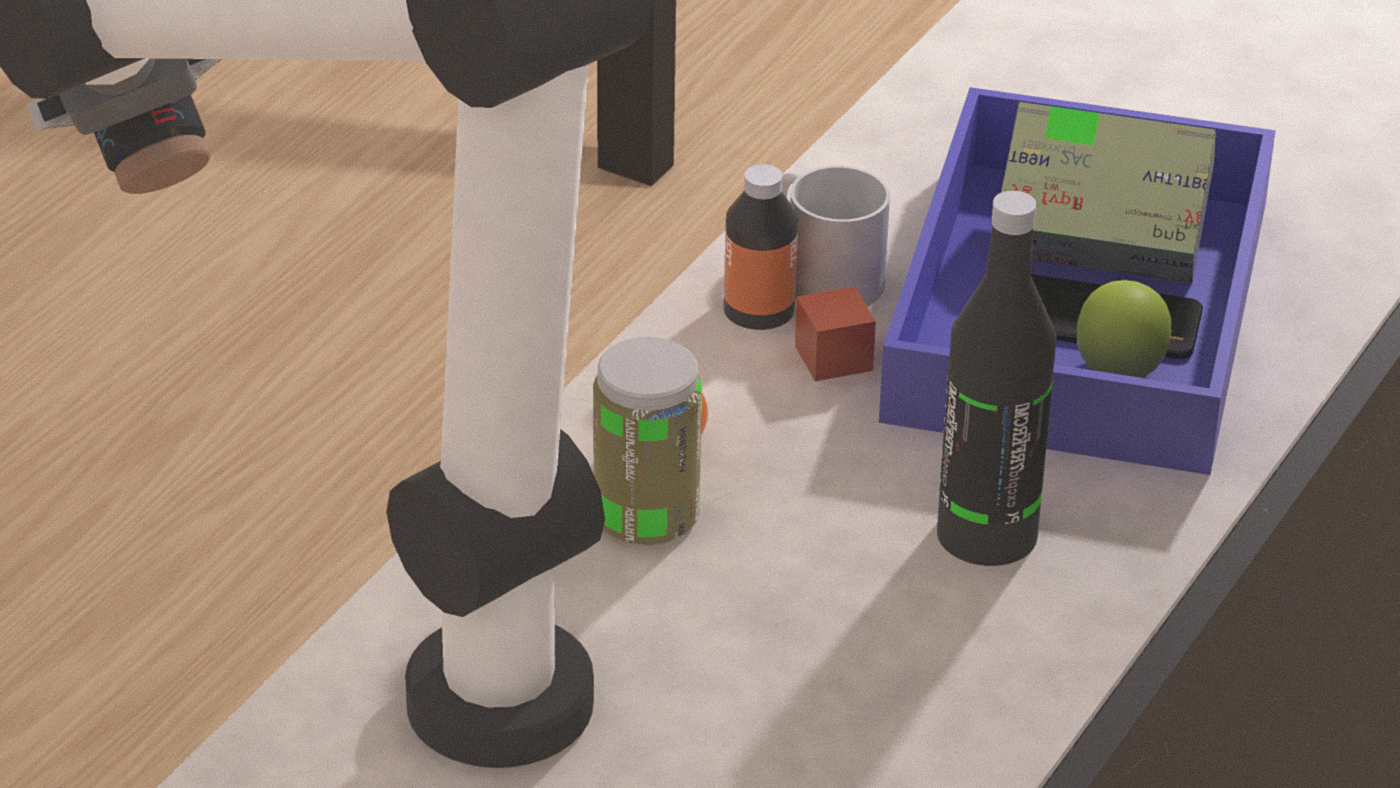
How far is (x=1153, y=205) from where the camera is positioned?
2944 millimetres

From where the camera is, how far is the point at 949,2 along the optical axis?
192.48 inches

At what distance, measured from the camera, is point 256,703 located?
256.4cm

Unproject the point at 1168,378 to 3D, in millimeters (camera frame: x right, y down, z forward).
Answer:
(372, -12, 2879)

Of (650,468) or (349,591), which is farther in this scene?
(349,591)

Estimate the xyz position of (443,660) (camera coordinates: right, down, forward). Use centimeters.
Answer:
(-17.9, 18.6, 253.4)

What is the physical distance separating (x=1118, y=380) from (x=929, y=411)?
0.503ft

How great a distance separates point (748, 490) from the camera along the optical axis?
2.763 metres

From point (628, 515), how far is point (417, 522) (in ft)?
0.956

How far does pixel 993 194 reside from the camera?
3081 millimetres

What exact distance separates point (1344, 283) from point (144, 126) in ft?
3.340

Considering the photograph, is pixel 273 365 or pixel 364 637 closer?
pixel 364 637

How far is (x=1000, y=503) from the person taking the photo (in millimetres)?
2661

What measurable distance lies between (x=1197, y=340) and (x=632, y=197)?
5.485 feet

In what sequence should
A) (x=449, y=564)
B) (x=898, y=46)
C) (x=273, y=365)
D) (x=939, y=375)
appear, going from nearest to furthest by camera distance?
(x=449, y=564) < (x=939, y=375) < (x=273, y=365) < (x=898, y=46)

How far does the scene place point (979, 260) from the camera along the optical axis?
9.855 feet

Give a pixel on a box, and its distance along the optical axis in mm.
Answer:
(1112,189), 2953 mm

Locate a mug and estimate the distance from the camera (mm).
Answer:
[840, 230], 2899 mm

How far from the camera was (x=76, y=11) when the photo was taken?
232.3cm
